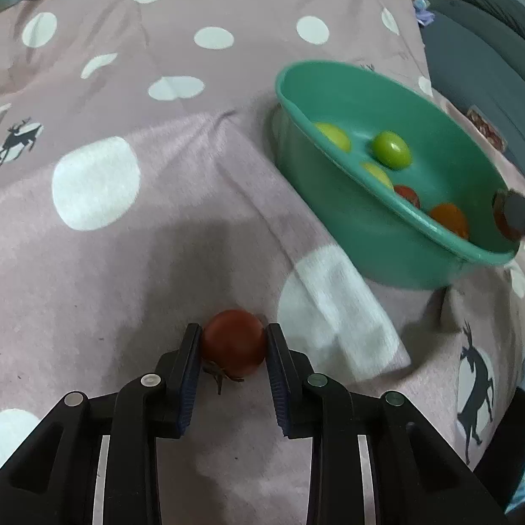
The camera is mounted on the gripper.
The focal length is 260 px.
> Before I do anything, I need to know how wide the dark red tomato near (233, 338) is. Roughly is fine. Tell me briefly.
Just about 1 inch.
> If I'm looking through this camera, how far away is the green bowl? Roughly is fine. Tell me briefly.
Close to 4 inches.
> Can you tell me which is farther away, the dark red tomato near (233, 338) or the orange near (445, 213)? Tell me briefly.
the orange
